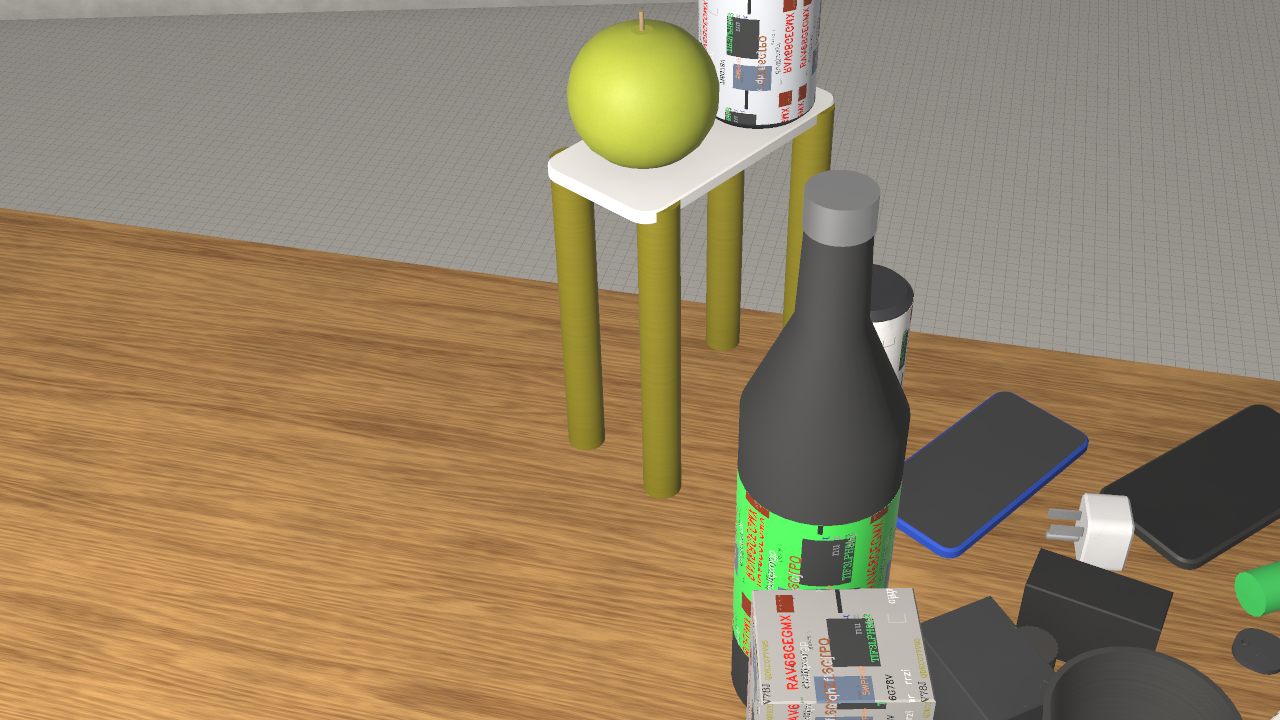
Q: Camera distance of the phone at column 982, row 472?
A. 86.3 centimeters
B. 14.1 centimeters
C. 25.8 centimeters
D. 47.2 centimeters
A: A.
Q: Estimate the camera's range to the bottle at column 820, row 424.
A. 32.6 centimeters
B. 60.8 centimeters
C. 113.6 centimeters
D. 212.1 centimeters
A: B.
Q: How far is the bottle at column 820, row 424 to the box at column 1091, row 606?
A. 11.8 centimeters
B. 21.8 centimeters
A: B.
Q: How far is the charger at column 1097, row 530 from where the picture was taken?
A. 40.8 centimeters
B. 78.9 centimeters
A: B.
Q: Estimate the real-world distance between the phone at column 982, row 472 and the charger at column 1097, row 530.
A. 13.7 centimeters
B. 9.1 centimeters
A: B.
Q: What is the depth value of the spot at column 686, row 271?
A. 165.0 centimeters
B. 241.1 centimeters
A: B.
